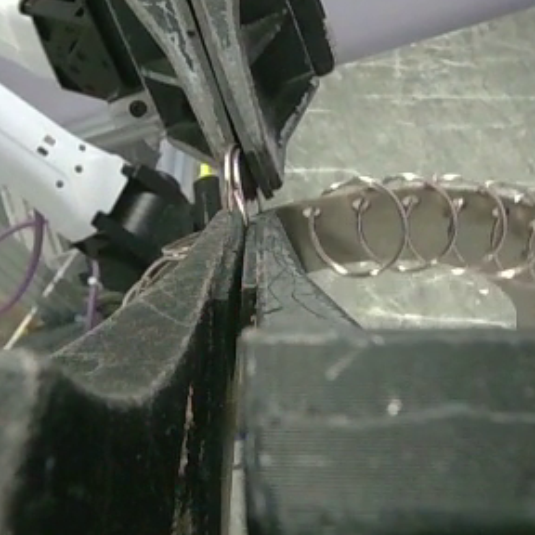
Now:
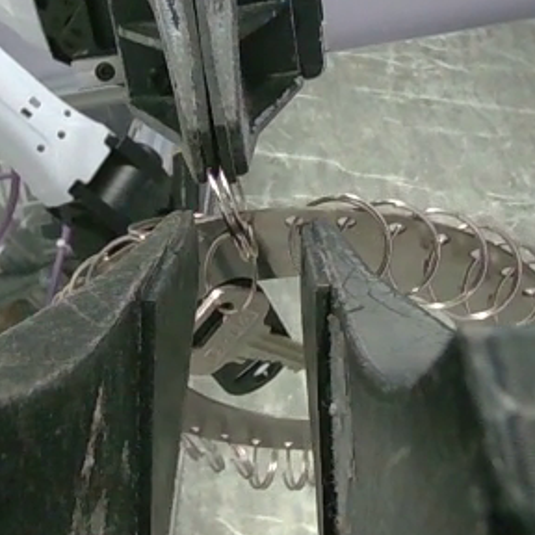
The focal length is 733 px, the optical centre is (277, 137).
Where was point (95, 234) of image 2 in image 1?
[123, 264]
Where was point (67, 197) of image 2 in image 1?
[91, 230]
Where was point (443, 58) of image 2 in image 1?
[448, 57]
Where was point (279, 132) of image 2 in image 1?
[296, 149]
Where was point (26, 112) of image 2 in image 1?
[42, 150]
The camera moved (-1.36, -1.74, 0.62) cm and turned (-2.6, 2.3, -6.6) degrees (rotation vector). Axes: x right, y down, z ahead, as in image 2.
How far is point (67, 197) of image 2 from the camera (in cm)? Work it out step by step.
In image 1: (91, 230)
Lens distortion: small
With the camera's turn undone = (91, 230) rotated by (2.6, -2.3, 6.6) degrees = (53, 173)
Parallax in y = 173 - 197 = -24 px
Pixels from centre = 173 - 137 = 36 px
Depth = (focal length * move down - pixels from centre * move ahead) / parallax = (733 * (-1.74) - 36 * 0.62) / (-24) = (-1275.42 - 22.32) / (-24) = -1297.74 / (-24) = 54.1 cm
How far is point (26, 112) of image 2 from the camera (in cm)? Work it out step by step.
In image 1: (42, 150)
Lens distortion: small
With the camera's turn undone = (42, 150) rotated by (2.6, -2.3, 6.6) degrees = (11, 88)
Parallax in y = 88 - 112 = -24 px
Pixels from centre = 88 - 137 = -49 px
Depth = (focal length * move down - pixels from centre * move ahead) / parallax = (733 * (-1.74) - (-49) * 0.62) / (-24) = (-1275.42 - (-30.38)) / (-24) = -1245.04 / (-24) = 51.9 cm
